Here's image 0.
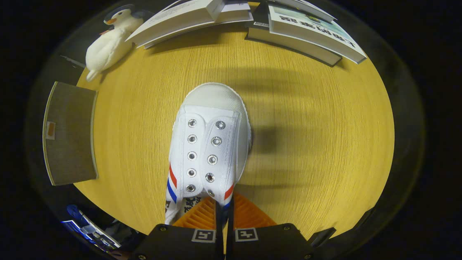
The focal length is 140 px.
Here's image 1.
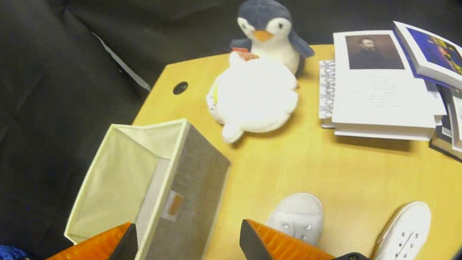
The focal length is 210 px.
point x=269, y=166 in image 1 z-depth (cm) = 38.3
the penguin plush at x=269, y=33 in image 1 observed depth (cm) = 34.7
